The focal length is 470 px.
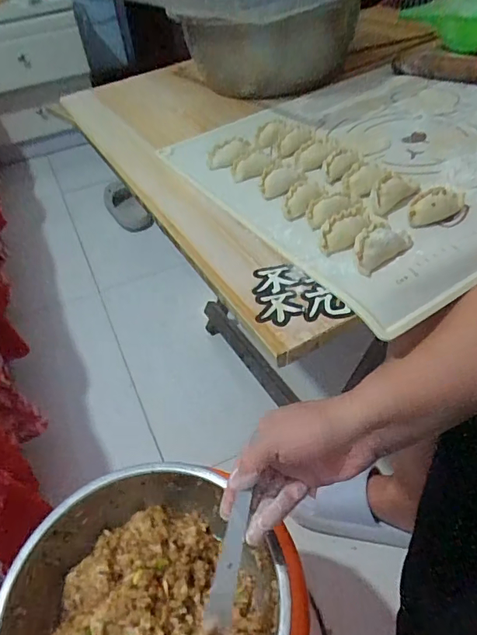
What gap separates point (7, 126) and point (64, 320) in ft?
4.000

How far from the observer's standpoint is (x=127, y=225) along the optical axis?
151.5cm

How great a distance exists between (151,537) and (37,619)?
11.1cm

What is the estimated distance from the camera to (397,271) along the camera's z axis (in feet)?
1.256

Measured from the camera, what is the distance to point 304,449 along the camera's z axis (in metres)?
0.345

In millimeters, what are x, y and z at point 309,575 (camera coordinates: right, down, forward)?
(110, 398, 728)

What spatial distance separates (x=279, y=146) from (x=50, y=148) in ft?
5.640

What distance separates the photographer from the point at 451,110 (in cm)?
58.1

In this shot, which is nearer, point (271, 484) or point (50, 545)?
point (271, 484)

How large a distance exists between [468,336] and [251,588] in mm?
289

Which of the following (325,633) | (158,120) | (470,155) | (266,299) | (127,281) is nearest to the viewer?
(266,299)

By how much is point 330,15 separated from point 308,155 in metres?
0.250

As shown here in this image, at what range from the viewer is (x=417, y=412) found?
0.343 metres

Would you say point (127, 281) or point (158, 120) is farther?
point (127, 281)

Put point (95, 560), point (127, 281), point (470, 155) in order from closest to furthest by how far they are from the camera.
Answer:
point (95, 560), point (470, 155), point (127, 281)

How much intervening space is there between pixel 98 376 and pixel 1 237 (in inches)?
18.12

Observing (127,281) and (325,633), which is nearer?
(325,633)

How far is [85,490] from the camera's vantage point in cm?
44.0

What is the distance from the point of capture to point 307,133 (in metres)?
0.556

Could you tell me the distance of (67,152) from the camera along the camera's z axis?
6.426 ft

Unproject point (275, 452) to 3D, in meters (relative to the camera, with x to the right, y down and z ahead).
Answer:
(0.027, 0.099, 0.348)

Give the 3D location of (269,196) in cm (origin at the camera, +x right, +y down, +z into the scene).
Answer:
(3.1, -12.4, 48.3)

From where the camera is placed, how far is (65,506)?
430 mm
